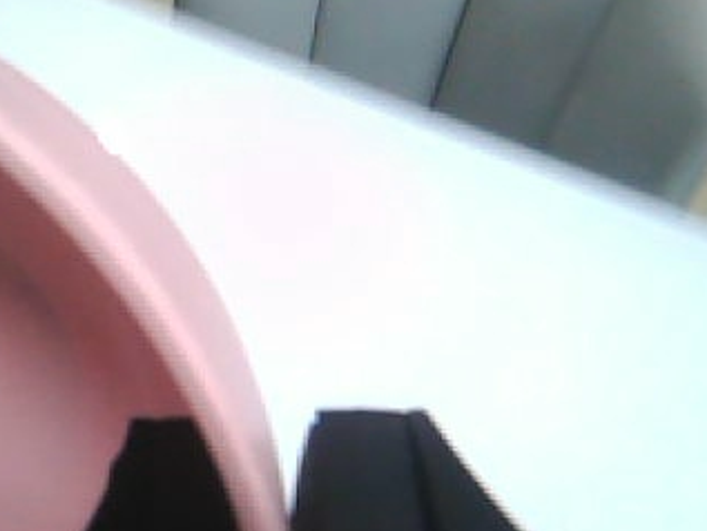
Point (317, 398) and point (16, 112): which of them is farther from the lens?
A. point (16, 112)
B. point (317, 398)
B

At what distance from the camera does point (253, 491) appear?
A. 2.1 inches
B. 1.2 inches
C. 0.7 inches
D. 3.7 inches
D

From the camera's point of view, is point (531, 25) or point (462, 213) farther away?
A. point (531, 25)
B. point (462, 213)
A

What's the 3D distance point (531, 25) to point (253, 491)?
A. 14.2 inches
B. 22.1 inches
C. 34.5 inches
C

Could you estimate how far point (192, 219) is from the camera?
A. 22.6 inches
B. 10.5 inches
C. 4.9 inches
A

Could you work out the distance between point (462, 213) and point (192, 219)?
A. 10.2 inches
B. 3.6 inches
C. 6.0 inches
C

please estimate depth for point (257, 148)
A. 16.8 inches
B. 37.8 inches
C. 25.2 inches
C

